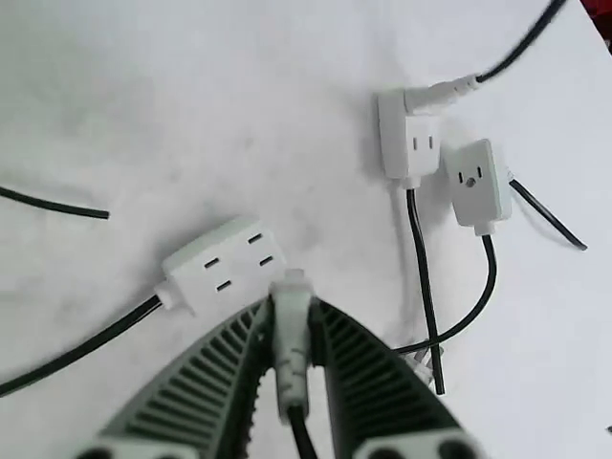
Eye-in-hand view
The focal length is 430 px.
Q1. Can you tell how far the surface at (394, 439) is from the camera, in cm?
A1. 7.8

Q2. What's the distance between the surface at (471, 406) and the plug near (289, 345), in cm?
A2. 24.9

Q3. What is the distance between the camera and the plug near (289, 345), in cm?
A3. 11.4

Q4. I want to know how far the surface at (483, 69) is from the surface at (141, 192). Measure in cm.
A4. 20.3

